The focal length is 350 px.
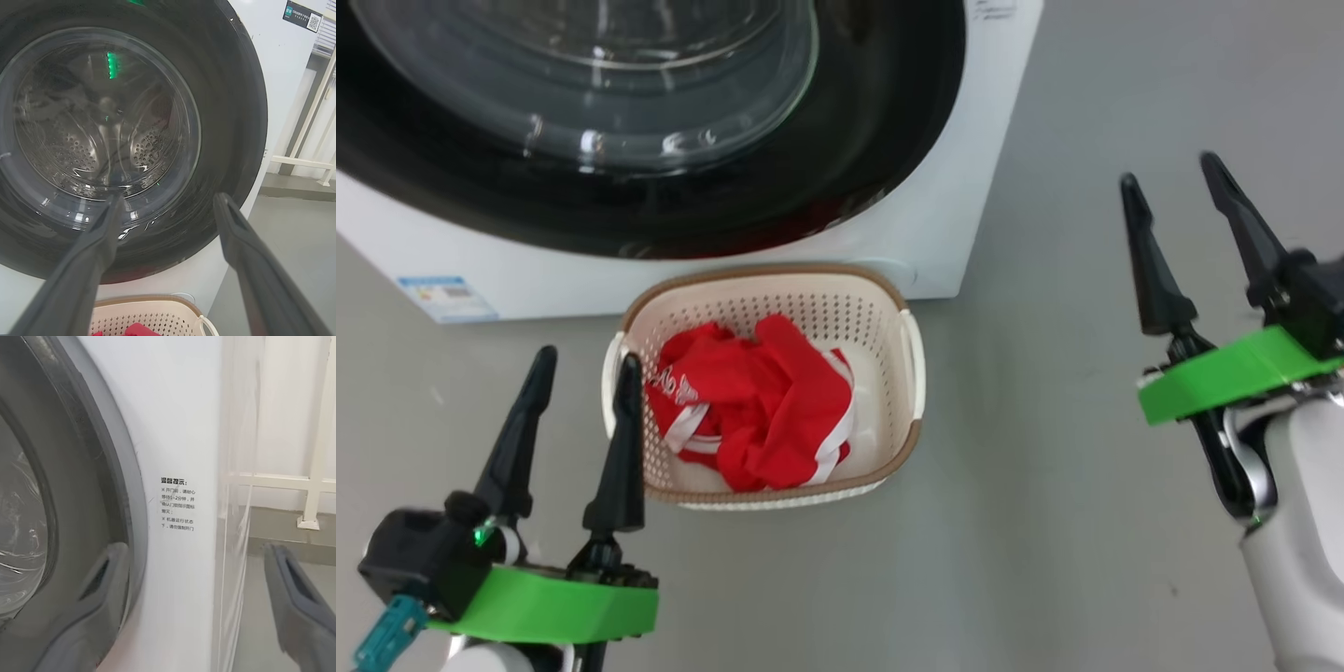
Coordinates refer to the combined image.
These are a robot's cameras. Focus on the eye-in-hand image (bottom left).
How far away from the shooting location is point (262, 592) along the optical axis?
96.6 centimetres

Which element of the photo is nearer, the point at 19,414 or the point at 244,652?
the point at 19,414

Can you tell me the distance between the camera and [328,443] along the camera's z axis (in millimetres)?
1113

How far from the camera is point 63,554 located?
1.056ft

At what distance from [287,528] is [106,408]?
3.479 feet

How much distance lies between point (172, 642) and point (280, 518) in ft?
3.387

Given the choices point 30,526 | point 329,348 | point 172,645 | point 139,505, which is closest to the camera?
point 139,505

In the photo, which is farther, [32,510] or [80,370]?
[32,510]

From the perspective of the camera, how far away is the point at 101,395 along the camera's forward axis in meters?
0.271

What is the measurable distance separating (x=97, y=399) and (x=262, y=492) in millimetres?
1144

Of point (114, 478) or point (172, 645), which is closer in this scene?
point (114, 478)

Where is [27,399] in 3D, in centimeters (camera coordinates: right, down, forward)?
(-10.4, -7.7, 26.3)

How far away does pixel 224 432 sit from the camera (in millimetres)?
280

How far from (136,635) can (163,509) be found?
0.152 m

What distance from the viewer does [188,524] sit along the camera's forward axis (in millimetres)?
299

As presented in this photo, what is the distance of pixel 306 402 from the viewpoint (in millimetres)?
1179

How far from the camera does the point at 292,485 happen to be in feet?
3.945

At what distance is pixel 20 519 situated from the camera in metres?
0.416

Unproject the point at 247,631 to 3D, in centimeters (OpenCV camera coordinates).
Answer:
(19.1, 31.2, 81.5)

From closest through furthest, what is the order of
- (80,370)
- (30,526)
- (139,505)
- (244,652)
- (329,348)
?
(80,370) < (139,505) < (30,526) < (244,652) < (329,348)

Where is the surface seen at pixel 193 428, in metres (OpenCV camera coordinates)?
(0.019, -0.058, 0.270)

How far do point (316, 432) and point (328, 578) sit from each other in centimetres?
50.2

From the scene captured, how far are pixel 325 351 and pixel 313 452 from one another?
32.3 centimetres
